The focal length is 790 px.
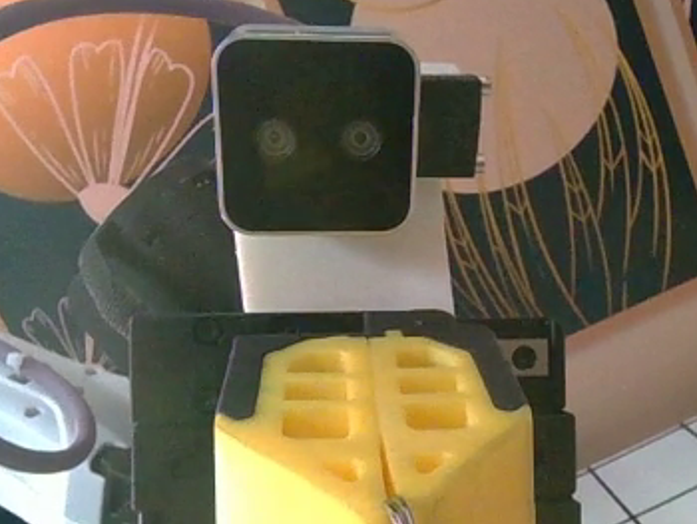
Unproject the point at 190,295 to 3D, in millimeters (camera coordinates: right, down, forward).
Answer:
(-48, 11, 245)

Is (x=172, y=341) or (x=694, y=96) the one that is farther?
(x=694, y=96)

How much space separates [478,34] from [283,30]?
604 millimetres

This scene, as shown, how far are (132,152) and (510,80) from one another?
13.96 inches

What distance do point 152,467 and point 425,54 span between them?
622 millimetres

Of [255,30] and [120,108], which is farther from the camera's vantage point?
[120,108]

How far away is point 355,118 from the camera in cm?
17.1

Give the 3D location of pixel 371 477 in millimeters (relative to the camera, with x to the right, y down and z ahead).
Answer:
(3, 29, 105)

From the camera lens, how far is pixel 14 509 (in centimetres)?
30.3

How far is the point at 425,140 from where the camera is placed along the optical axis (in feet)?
0.575

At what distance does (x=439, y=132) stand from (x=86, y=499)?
191mm

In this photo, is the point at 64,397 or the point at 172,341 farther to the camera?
the point at 64,397

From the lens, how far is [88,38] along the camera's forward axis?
71.6 centimetres

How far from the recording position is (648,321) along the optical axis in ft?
2.560

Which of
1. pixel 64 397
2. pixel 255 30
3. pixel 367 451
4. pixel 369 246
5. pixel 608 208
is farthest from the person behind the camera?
pixel 608 208

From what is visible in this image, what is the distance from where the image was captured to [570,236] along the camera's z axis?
0.766 m

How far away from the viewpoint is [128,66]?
721 millimetres

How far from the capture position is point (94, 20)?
28.08 inches

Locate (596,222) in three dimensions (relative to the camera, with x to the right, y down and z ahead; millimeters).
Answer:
(245, -39, 766)

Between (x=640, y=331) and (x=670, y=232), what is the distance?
10.5cm

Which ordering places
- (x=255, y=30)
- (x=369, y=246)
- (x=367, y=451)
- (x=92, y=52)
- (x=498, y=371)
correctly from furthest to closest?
(x=92, y=52), (x=369, y=246), (x=255, y=30), (x=498, y=371), (x=367, y=451)

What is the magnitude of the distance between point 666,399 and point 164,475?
28.60 inches

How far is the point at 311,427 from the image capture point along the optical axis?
12.4 centimetres
